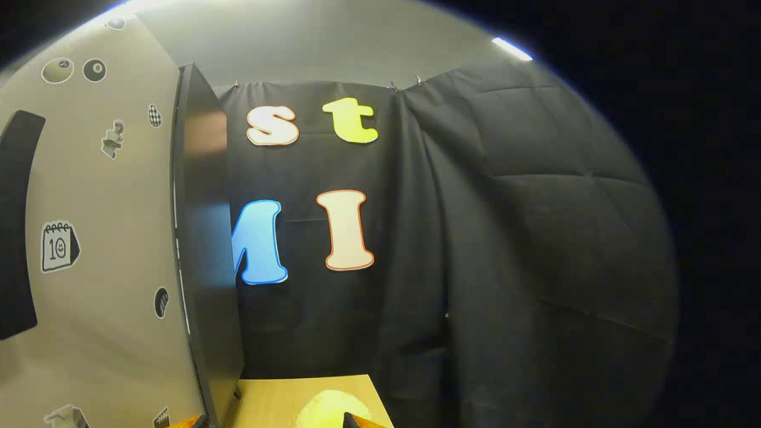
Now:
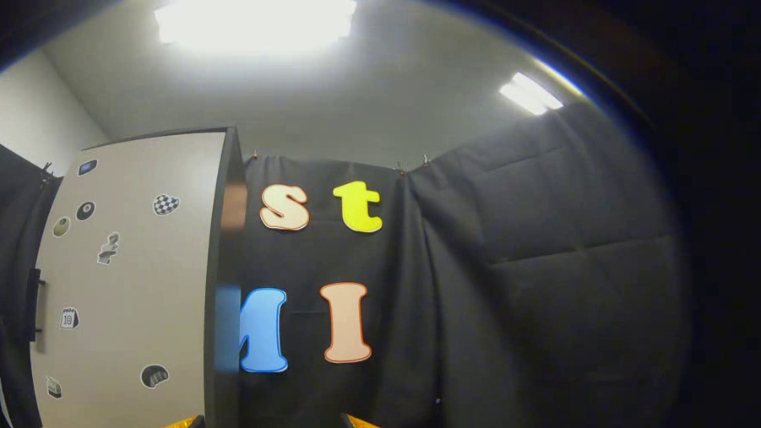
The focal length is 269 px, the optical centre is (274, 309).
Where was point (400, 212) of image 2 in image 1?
[397, 124]
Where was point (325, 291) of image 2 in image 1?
[322, 199]
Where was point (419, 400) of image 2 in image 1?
[427, 314]
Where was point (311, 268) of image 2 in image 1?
[305, 178]
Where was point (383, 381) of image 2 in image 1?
[389, 290]
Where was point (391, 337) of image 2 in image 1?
[395, 244]
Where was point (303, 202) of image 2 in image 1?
[291, 119]
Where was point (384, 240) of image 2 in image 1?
[382, 149]
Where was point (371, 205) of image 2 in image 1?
[364, 118]
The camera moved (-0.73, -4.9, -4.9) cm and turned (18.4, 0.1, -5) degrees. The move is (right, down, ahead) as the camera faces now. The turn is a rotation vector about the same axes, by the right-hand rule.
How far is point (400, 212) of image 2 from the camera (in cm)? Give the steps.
In image 1: (397, 124)
Lens distortion: too large to triangulate
Depth by eye ~ 101.6 cm
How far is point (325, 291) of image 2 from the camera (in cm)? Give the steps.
In image 1: (322, 199)
Lens distortion: too large to triangulate
Depth by eye ~ 95.2 cm
